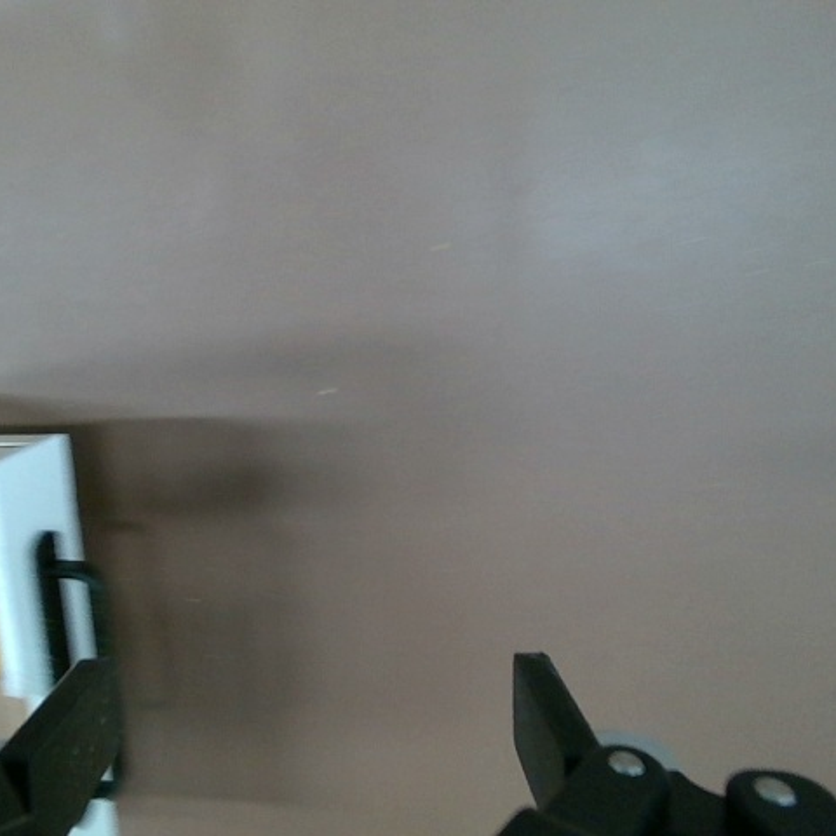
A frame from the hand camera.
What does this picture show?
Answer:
It shows a plain brownish-grey surface with a white object at the left edge, and black gripper fingers at the bottom.
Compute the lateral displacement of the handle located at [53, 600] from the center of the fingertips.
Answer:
left 0.181 meters
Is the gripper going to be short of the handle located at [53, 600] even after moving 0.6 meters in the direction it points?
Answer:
no
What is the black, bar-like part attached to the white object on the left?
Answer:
It looks like a handle.
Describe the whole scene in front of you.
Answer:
Most of the view is a smooth, brownish-grey surface with soft reflections and a few small pale flecks. A white object with a black handle is partly in view at the left edge, with a dark shadow or reflection beside it. Your black gripper fingers reach in from the bottom left and bottom right, and two round metal fasteners are visible on the right one.
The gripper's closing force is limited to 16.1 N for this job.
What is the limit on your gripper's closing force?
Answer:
16.1 N
